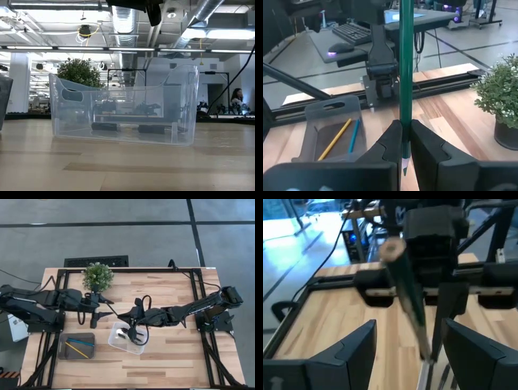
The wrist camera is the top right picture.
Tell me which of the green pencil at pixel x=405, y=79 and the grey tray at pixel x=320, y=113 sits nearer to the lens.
the green pencil

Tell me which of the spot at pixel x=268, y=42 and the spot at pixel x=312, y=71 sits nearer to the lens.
the spot at pixel x=312, y=71

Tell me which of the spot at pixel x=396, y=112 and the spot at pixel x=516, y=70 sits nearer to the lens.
the spot at pixel x=516, y=70

